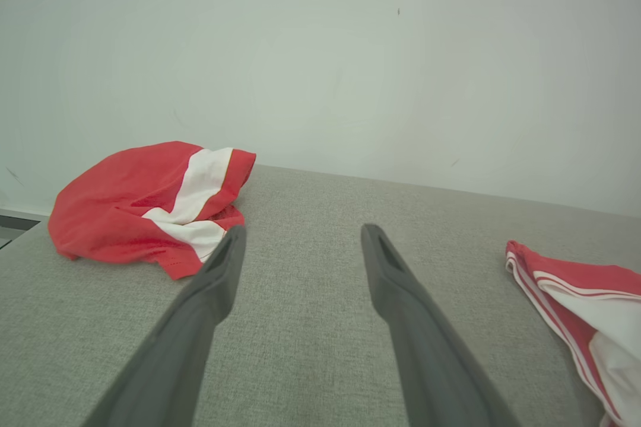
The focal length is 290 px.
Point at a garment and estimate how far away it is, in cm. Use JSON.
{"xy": [145, 209], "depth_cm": 24.8}
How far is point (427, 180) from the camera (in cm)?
61.0
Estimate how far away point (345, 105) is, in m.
0.552
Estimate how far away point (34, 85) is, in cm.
57.5
